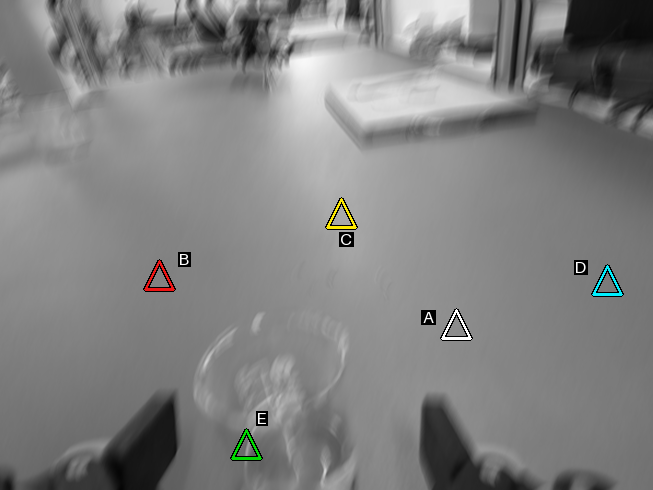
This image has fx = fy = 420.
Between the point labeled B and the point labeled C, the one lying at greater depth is the point labeled C.
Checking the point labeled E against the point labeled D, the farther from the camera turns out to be the point labeled D.
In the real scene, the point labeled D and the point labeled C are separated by 7.7in, point to point.
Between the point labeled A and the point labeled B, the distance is 8.1in.
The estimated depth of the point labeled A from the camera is 8.8in.
